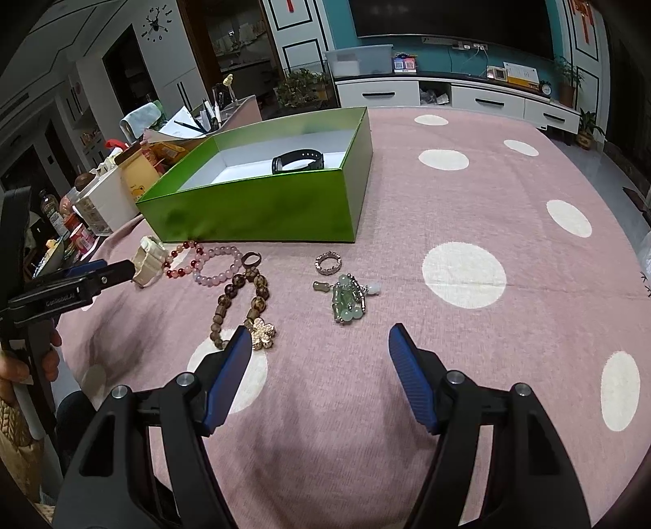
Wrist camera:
additional distance the black watch at <298, 160> beyond the green pendant at <346, 299> ... 0.193 meters.
point <423, 342> observed depth ... 0.151 meters.
depth of the cream watch at <147, 260> ... 0.242 meters.
the green box at <261, 208>/point <401, 425> closer to camera ... Point <401, 425>.
point <342, 298> depth ... 0.176 meters.
point <424, 398> camera range ... 0.070 meters.
range to point <305, 102> ... 1.739 meters.
